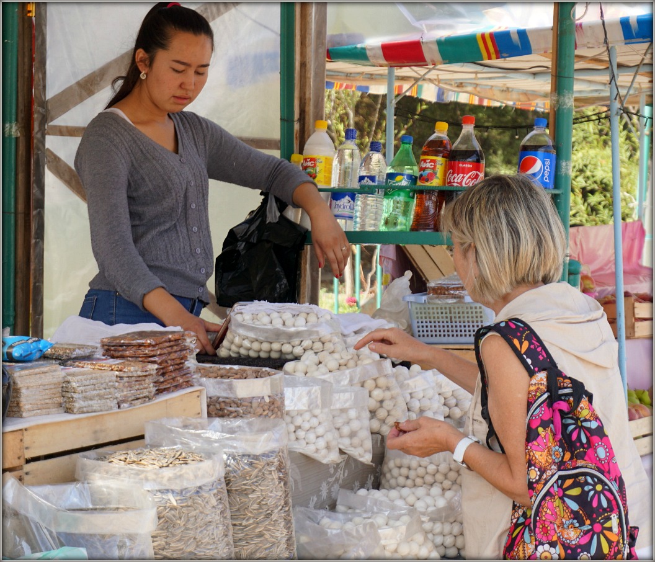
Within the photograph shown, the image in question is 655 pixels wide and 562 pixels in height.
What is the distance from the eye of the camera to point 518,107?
353 inches

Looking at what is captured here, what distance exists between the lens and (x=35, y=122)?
3.21 m

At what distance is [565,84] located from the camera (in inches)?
113

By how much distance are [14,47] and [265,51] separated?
45.2 inches

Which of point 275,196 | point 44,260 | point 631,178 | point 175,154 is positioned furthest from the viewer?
point 631,178

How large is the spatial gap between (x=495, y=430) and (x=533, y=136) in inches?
66.4

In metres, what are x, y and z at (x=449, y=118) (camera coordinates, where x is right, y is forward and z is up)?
(2.19, 12.91, 2.92)

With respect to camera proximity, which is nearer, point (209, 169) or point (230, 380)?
point (230, 380)

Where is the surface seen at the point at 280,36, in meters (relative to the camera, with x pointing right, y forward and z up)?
(-0.23, 3.54, 1.21)

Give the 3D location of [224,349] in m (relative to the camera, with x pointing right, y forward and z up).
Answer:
(-0.30, 2.08, -0.20)

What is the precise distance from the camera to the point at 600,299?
5.05 m

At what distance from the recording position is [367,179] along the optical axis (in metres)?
2.80

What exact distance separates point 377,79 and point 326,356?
5618 mm

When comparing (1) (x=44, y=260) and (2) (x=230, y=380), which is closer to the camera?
(2) (x=230, y=380)

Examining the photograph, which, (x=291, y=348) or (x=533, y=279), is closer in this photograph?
(x=533, y=279)

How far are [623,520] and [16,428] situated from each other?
3.66 feet

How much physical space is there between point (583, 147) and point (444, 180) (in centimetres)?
1091

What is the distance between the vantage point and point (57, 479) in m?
1.25

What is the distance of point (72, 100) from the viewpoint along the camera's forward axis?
329 cm

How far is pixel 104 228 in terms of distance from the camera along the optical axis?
2094mm

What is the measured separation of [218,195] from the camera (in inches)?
141

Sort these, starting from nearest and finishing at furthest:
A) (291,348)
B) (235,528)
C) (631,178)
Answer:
(235,528)
(291,348)
(631,178)

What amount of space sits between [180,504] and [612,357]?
3.06 ft
